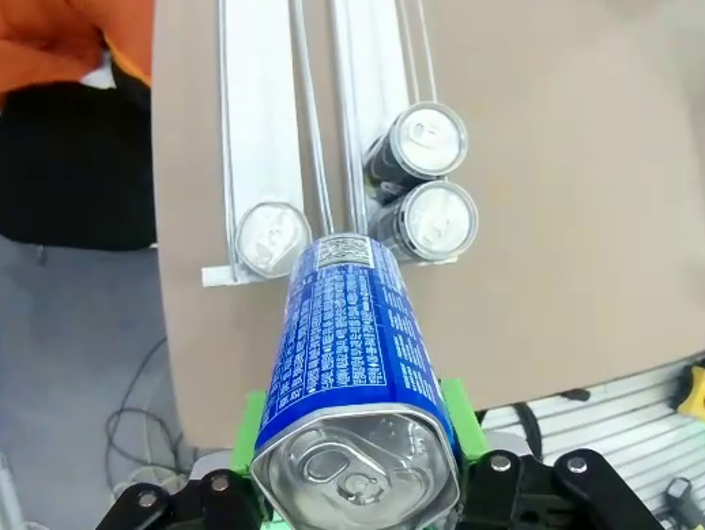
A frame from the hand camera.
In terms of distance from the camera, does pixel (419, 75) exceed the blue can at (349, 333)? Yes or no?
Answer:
Yes.
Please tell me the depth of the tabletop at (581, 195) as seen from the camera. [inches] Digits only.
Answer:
20.4
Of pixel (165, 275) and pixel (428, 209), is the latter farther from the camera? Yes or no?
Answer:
No.
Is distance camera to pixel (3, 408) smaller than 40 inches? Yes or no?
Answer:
No.
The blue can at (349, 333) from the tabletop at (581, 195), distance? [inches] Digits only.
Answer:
18.7
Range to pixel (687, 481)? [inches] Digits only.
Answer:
26.0
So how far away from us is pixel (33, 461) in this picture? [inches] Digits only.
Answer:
47.5
